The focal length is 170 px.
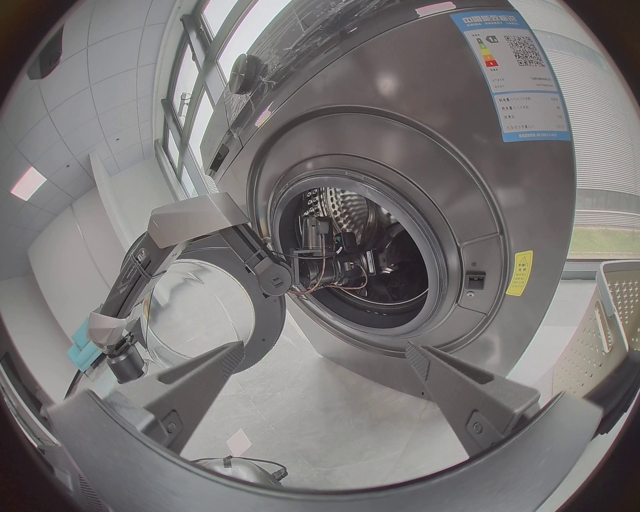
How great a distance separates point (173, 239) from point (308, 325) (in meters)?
0.439

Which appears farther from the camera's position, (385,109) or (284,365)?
(284,365)

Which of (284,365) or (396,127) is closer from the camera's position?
(396,127)

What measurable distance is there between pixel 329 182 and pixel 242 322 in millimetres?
381

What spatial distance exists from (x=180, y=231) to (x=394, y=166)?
281 millimetres

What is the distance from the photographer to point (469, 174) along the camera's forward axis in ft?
0.349

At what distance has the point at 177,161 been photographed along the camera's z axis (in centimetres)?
236.2

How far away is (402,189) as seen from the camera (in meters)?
0.158

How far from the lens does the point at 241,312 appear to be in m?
0.388

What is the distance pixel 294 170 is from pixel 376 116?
13.4 cm

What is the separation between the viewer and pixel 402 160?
139 mm

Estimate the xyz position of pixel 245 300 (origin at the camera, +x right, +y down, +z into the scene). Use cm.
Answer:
(-17.9, 10.7, 39.1)

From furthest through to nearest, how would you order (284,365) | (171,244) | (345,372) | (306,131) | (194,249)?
(284,365) > (345,372) > (194,249) > (171,244) > (306,131)

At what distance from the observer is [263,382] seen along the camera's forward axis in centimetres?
62.7

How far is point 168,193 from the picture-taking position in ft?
8.879

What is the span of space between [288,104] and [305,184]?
102 mm

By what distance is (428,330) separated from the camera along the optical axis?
0.232m

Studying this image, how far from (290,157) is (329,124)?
0.078m

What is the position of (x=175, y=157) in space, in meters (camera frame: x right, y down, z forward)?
(-2.719, -1.842, 2.379)

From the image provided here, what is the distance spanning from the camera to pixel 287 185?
248 millimetres

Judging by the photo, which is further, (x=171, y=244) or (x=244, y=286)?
(x=244, y=286)

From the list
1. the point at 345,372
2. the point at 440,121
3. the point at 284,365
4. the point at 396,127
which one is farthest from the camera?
the point at 284,365

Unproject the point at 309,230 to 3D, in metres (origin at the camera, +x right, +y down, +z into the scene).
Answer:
(-0.019, -0.044, 0.297)
